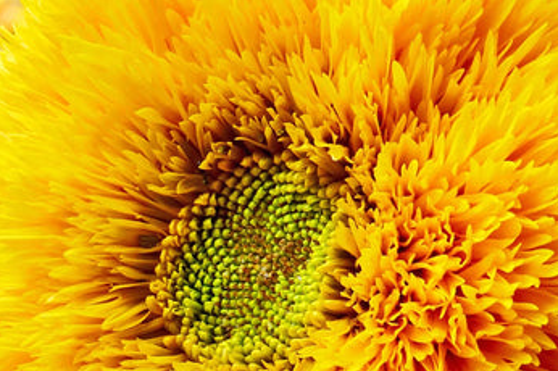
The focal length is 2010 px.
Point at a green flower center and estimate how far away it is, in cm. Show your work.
Pixel: (247, 263)
Opposite edges: (202, 357), (292, 170)
Apparent size = sqrt((292 - 202)^2 + (357 - 170)^2) = 208 px
True size ≈ 3.5 cm
Depth = focal length * true size / apparent size = 2010 * 3.5 / 208 = 33.8 cm
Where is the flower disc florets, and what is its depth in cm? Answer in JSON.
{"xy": [344, 297], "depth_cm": 31.6}
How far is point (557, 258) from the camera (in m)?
0.296
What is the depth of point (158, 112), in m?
0.324
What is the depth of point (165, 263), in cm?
34.0
